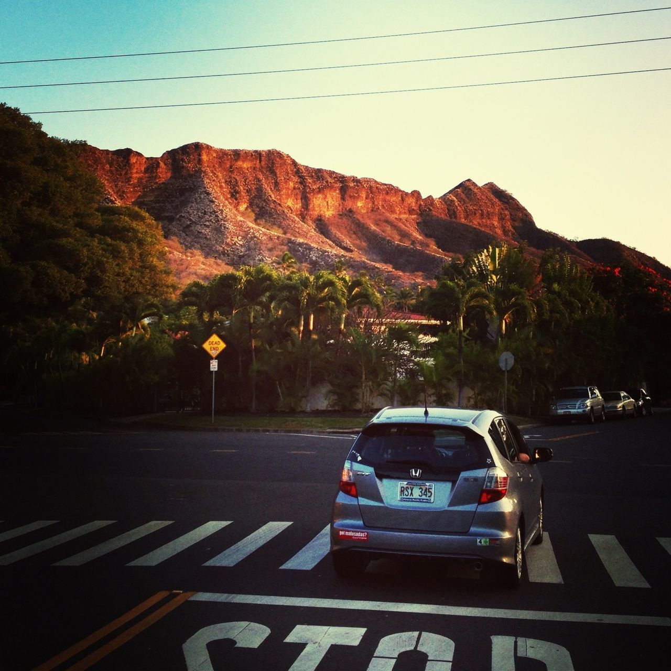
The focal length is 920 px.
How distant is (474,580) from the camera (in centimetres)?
870

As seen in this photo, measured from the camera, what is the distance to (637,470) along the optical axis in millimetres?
19750

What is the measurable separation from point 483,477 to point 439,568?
5.64 feet

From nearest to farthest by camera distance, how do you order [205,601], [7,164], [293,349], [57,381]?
[205,601], [7,164], [293,349], [57,381]

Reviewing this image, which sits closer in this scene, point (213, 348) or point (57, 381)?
point (213, 348)

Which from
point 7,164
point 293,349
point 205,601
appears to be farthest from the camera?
point 293,349

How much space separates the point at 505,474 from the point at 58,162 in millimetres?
35786

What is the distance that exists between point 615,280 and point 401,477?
6303 centimetres

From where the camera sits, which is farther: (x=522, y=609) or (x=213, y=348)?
(x=213, y=348)

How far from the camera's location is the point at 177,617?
23.2ft

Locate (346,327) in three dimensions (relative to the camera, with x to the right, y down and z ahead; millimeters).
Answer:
(576, -435, 49500)

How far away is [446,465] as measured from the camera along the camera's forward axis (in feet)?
26.6

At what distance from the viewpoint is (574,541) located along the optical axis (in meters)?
10.9

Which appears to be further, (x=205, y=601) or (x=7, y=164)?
(x=7, y=164)

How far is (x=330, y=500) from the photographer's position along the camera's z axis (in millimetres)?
14102

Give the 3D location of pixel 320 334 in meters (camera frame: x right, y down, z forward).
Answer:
(-0.76, -0.07, 46.84)

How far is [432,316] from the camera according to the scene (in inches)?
2082

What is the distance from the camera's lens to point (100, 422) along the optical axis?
45.5 meters

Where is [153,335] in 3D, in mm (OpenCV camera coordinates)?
(-10459, -15, 53188)

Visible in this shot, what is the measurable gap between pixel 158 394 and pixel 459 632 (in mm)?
48614

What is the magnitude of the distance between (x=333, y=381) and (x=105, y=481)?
28551mm

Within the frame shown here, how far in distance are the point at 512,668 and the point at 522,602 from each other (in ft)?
6.49

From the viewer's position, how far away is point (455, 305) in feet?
151
